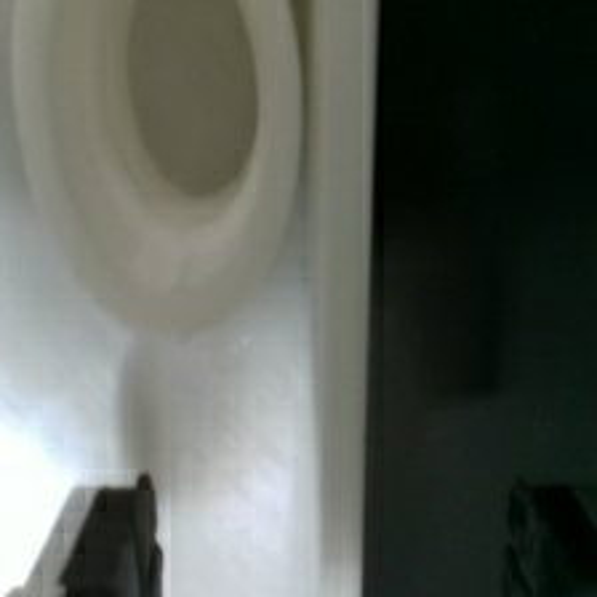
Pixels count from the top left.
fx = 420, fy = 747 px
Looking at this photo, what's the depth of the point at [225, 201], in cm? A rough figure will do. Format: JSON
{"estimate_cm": 8}
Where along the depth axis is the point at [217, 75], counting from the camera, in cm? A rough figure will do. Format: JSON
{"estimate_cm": 8}
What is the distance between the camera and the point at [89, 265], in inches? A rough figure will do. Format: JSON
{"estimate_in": 3}
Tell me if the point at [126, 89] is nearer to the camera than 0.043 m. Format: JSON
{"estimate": false}
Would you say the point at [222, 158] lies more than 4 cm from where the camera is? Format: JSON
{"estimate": true}
